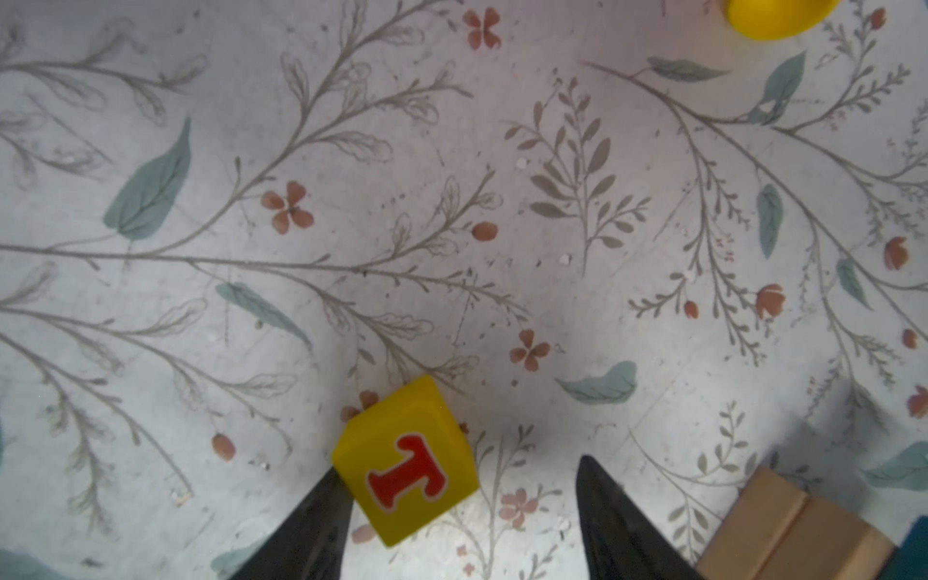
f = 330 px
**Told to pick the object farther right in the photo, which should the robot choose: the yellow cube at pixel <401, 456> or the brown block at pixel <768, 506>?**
The brown block

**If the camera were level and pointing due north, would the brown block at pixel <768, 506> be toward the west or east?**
East

